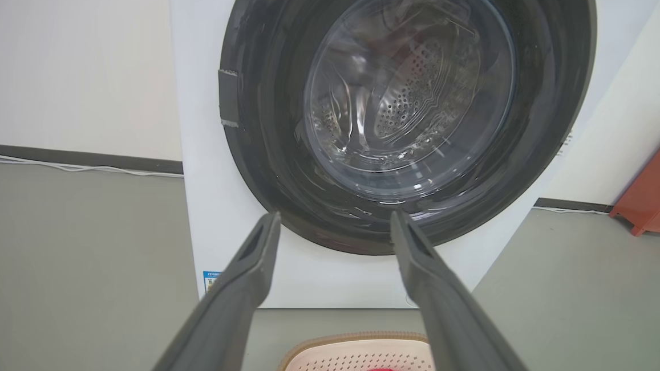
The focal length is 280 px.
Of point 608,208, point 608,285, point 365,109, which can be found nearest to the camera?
point 365,109

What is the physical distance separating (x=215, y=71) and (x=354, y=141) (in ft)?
0.714

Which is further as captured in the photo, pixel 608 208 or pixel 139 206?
pixel 608 208

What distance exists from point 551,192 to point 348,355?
1090mm

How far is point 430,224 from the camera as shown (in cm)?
47.2

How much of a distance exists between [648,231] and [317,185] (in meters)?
1.507

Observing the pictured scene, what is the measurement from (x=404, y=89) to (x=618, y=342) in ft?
2.811

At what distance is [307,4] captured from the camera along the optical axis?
0.933 ft

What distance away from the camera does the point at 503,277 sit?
0.782m

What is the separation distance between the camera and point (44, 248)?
67.3cm

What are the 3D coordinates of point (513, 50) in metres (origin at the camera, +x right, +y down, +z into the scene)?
(0.245, -0.181, 0.354)

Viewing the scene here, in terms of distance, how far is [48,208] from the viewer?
78.6 cm

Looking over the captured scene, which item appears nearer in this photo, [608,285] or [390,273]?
[390,273]

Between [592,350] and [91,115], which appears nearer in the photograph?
[592,350]

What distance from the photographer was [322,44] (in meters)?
0.327

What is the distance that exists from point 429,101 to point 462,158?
0.369 feet

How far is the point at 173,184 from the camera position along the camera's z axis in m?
0.953

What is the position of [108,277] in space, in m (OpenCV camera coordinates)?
(-0.506, 0.211, 0.634)

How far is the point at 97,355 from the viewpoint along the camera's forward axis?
498mm

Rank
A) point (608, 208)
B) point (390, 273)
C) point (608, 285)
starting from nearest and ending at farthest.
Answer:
1. point (390, 273)
2. point (608, 285)
3. point (608, 208)

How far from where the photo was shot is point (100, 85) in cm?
88.6

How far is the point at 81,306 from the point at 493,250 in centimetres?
87.1

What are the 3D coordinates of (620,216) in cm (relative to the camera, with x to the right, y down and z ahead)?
(128.6, 13.7, 114.1)
